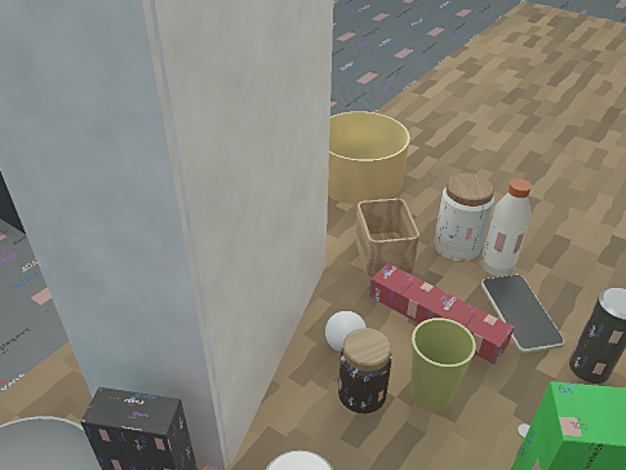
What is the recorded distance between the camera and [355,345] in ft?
2.332

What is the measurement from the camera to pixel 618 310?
713 mm

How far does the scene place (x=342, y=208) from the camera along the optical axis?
1082 millimetres

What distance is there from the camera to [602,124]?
51.95 inches

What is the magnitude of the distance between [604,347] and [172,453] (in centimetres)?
53.3

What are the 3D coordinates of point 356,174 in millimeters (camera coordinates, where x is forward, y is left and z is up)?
(1049, -76, 103)

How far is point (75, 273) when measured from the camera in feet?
1.783

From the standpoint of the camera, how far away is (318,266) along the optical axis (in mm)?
915

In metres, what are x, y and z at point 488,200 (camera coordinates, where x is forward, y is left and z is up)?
(0.906, -0.263, 0.051)

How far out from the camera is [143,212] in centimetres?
46.4

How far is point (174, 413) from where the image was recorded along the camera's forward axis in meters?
0.545

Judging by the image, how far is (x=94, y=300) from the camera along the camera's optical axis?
1.839ft

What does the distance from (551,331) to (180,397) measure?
0.532 m

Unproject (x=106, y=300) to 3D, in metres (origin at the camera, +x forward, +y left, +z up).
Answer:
(0.554, 0.190, -0.060)
